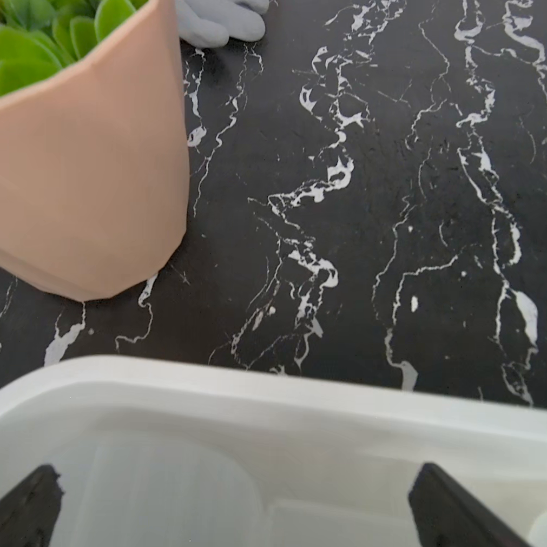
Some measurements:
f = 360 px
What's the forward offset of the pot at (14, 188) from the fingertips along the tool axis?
2.0 inches

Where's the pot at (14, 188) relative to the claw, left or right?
Left

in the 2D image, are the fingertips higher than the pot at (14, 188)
No

